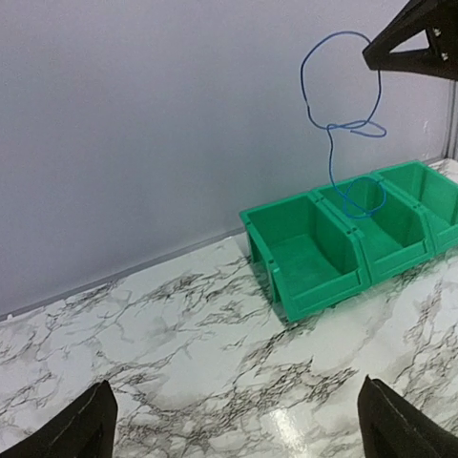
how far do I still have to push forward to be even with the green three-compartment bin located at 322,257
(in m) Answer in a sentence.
Ignoring sideways offset, the green three-compartment bin located at 322,257 is ahead of the fingertips along the gripper's pointing direction by 0.37 m.
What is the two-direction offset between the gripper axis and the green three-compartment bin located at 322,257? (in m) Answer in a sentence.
The sideways and vertical offset from the gripper's axis to the green three-compartment bin located at 322,257 is 0.13 m right and 0.15 m down.
